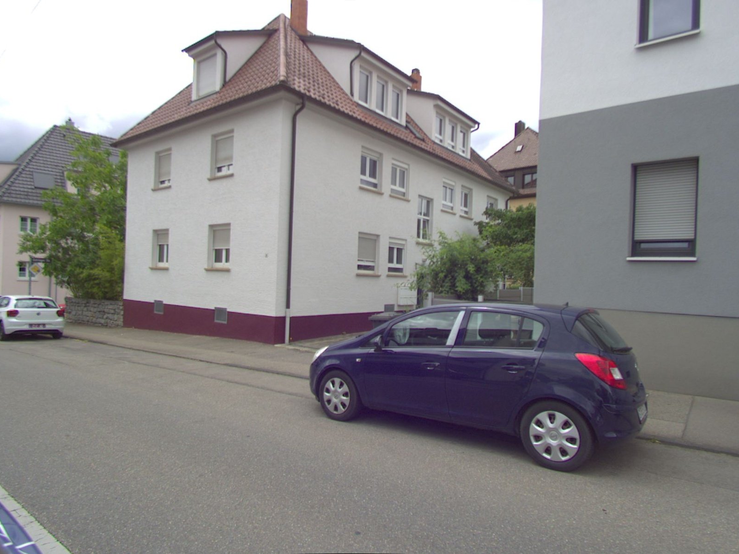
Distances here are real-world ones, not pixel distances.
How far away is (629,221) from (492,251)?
10.6 feet

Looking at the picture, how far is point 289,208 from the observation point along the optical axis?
12974mm

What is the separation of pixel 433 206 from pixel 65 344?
561 inches

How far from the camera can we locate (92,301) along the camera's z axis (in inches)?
800

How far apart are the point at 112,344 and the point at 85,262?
7.60 metres

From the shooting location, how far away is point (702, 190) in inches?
273

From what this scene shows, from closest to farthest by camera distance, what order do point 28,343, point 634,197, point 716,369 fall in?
1. point 716,369
2. point 634,197
3. point 28,343

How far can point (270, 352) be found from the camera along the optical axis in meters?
11.7

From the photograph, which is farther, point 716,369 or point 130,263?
point 130,263

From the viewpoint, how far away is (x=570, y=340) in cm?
415

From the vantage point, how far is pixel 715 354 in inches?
264

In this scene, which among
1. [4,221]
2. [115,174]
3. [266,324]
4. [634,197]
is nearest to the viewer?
[634,197]

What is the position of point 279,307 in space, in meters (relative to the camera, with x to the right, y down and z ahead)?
(-2.53, 0.84, 12.82)

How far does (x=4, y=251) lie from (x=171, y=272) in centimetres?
2069

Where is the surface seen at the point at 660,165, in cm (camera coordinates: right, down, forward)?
(455, -169, 736)

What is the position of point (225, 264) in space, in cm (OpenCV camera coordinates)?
(-459, -40, 1454)

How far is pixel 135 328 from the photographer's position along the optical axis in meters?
17.8

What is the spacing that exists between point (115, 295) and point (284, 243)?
419 inches

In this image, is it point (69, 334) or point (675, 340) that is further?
point (69, 334)

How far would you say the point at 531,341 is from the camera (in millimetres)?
4200

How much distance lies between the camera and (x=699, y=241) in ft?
22.8

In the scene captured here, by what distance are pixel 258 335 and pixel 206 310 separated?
2757mm

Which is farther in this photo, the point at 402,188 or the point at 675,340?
the point at 402,188
